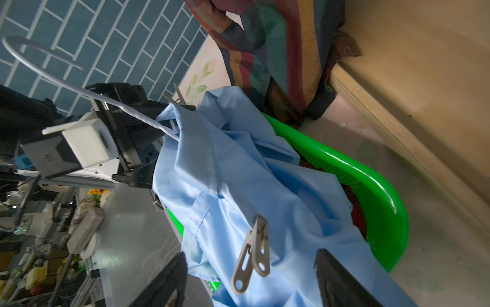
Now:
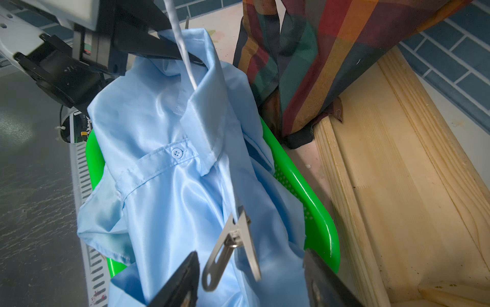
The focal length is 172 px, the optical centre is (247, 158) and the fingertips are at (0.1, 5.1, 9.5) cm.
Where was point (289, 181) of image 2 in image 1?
[318, 157]
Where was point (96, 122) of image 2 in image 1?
[160, 195]
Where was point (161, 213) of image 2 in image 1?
[221, 237]
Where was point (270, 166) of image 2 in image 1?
[291, 155]
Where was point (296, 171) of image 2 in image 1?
[320, 145]
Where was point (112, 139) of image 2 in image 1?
[173, 200]
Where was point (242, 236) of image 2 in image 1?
[253, 243]
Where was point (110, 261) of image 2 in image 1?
[212, 283]
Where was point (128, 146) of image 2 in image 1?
[183, 200]
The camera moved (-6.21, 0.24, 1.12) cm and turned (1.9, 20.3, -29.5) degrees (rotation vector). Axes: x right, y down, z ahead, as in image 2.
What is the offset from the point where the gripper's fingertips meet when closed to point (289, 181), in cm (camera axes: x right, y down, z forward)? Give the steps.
In image 1: (318, 157)
Lens distortion: small
Corrected for the turn = (318, 157) rotated by (-1.9, -20.3, 29.5) degrees = (247, 180)
Parallax in x = 247 − 289 = -42 px
Pixels from centre = 247 − 247 = 0 px
Depth = (focal length × move right − pixels from centre × move ahead) / parallax = (172 × (-6.21) − 0 × 1.12) / (-42) = (-1068.12 − 0) / (-42) = -1068.12 / (-42) = 25.4 cm
Right of the camera ≈ 6.3 cm
Down from the camera ≈ 3.1 cm
From the fingertips = (right, down, depth) − fingertips = (6.3, 3.1, 25.4) − (0.1, 5.1, 9.5) = (6.2, -2.0, 15.9) cm
Between the fingers? no
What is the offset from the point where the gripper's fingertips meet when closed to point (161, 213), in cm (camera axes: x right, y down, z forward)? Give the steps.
In image 1: (221, 237)
Lens distortion: small, but non-square pixels can throw off triangulation
Estimated depth ≈ 18.1 cm
Right of the camera ≈ -9.1 cm
Down from the camera ≈ 5.3 cm
From the fingertips = (right, down, depth) − fingertips = (-9.1, 5.3, 18.1) − (0.1, 5.1, 9.5) = (-9.2, 0.2, 8.6) cm
Between the fingers? no
